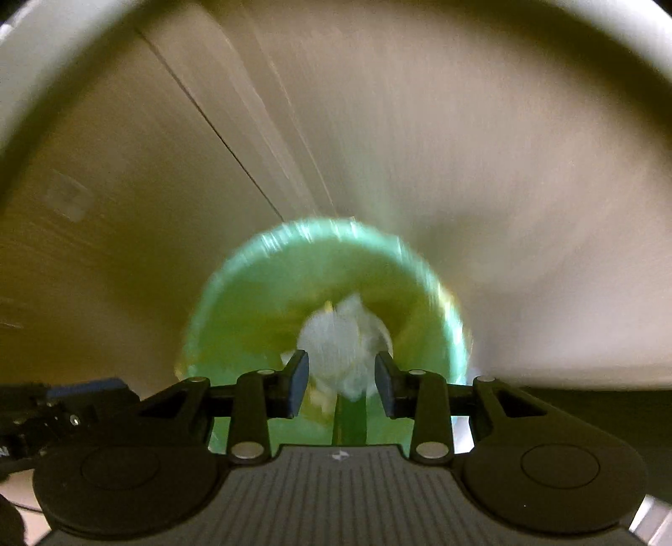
- closer one? point (x=188, y=172) / point (x=158, y=260)
= point (x=188, y=172)
- Measure how far point (x=188, y=172) and point (x=407, y=384) are from each other. (Unit: mm) Number only.
= 254
- I need to know if point (x=141, y=88) is closer than 71 mm to the camera. Yes or no?
= no
- What distance separates point (x=92, y=152) from point (x=284, y=520)? (Unit: mm) Number only.
= 251
